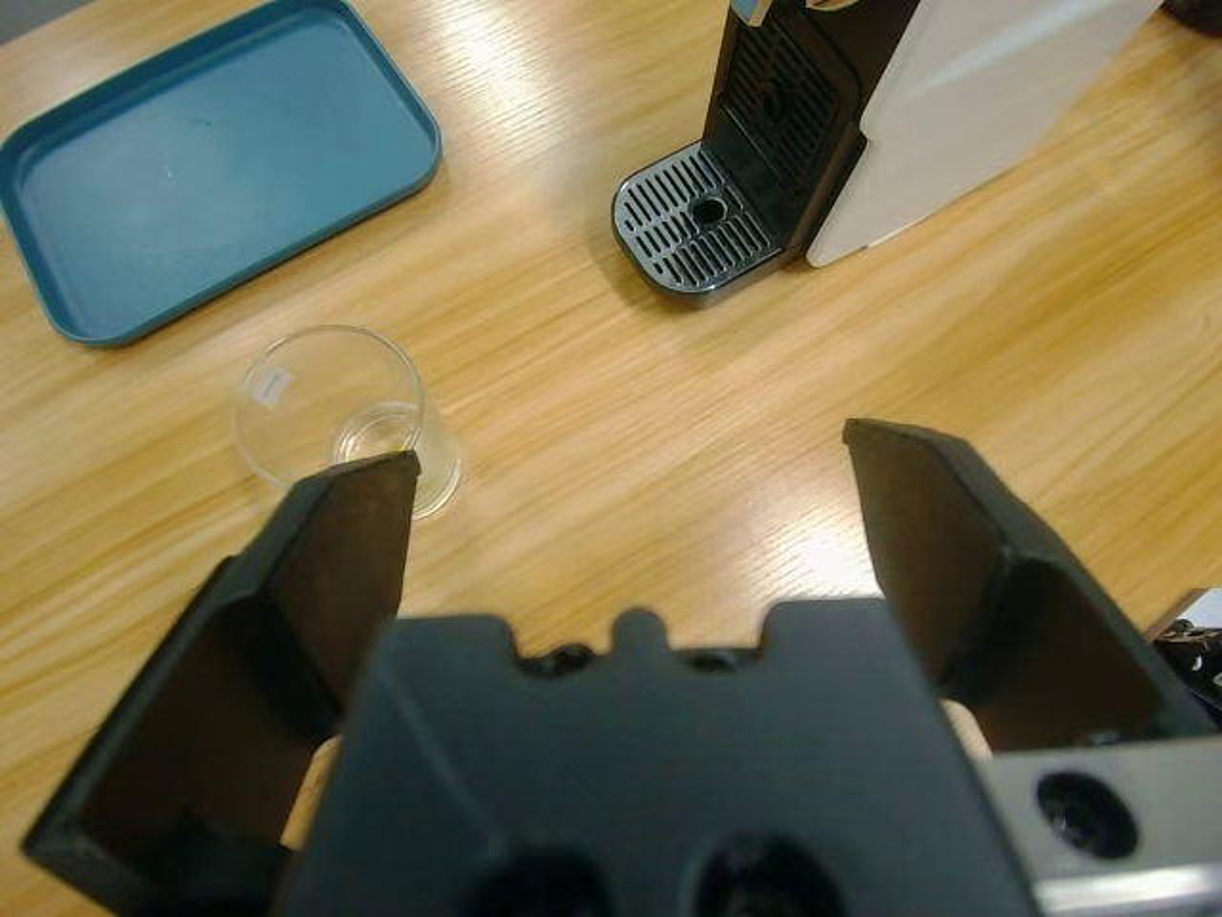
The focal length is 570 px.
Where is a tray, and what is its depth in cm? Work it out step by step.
Position in the image: (243, 144)
Opposite edges: (26, 259), (394, 65)
Apparent size = sqrt((394 - 26)^2 + (259 - 65)^2) = 416 px
Real size: about 24.1 cm
Distance = focal length * real size / apparent size = 570 * 24.1 / 416 = 33.0 cm
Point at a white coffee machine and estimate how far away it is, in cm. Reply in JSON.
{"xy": [860, 113], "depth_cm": 22.9}
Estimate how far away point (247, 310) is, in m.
0.316
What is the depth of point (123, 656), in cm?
27.5
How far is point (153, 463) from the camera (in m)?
0.296
